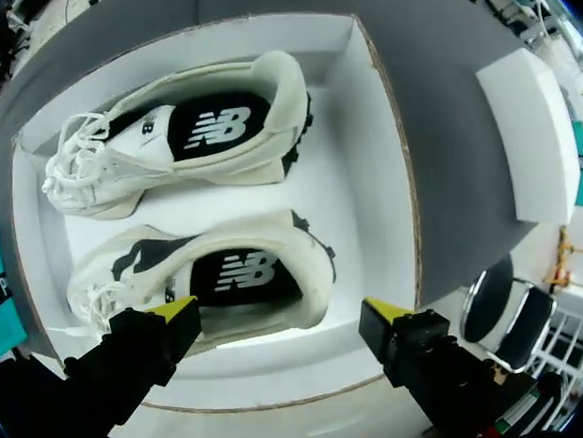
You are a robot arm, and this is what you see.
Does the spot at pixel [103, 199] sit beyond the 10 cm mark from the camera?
yes
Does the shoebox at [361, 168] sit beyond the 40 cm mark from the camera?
no
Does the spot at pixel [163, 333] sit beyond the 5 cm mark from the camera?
yes
